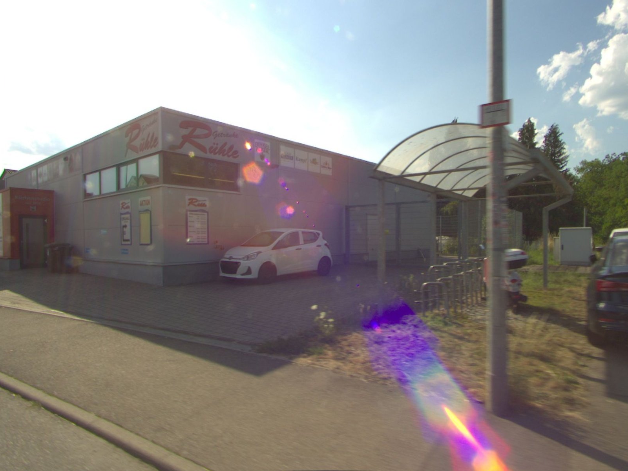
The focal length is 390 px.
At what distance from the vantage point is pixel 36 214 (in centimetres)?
1634

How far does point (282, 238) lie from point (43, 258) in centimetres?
1177

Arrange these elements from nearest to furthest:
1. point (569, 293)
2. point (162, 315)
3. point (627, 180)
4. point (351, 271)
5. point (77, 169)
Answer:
point (162, 315)
point (569, 293)
point (351, 271)
point (77, 169)
point (627, 180)

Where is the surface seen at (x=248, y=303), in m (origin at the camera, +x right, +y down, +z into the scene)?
(-1.37, 1.37, 8.15)

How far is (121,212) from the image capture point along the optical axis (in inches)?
488

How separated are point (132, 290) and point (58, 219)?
9134 millimetres

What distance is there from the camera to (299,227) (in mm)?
14653

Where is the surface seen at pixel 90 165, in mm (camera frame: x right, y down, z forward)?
(-7983, -2409, 14118)

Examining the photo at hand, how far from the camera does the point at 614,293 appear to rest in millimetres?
4372

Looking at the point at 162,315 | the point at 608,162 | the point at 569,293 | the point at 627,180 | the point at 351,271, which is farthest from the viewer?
the point at 608,162

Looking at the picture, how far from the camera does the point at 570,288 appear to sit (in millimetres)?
9744

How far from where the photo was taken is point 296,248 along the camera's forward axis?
37.7 ft

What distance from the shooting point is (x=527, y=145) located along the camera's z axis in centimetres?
501

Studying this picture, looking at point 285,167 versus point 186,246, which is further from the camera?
point 285,167

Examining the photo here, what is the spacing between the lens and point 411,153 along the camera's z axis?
22.5 feet

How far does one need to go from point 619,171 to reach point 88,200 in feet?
265

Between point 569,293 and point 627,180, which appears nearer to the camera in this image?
point 569,293

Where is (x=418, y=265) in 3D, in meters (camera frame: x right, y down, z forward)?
(4.40, 1.22, 16.13)

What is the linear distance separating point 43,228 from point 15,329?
1188cm

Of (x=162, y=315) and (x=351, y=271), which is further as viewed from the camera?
(x=351, y=271)

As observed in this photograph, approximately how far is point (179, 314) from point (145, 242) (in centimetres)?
483

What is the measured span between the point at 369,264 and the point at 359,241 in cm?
201

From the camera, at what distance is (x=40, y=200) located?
1639 centimetres
